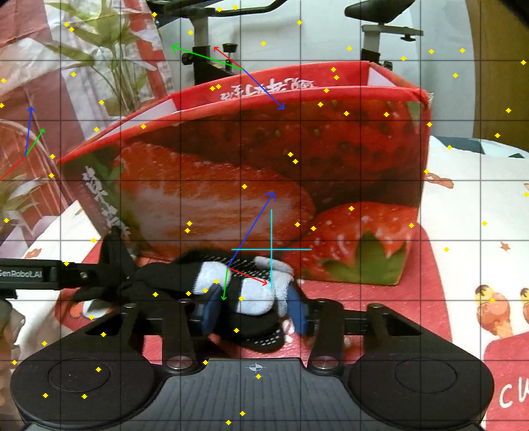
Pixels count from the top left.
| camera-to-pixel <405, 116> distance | 3.1 inches |
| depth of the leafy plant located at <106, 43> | 16.9 inches |
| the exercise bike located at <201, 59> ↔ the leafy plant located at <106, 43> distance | 14.7 inches |
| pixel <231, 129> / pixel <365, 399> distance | 4.7 inches |
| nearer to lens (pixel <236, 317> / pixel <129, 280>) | Pixel <236, 317> |
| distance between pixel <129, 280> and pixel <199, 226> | 3.0 inches |
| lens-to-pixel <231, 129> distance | 4.5 inches |
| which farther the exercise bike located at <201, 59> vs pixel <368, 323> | The exercise bike located at <201, 59> |
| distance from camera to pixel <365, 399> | 1.6 inches |
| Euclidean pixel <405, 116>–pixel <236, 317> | 5.2 inches |
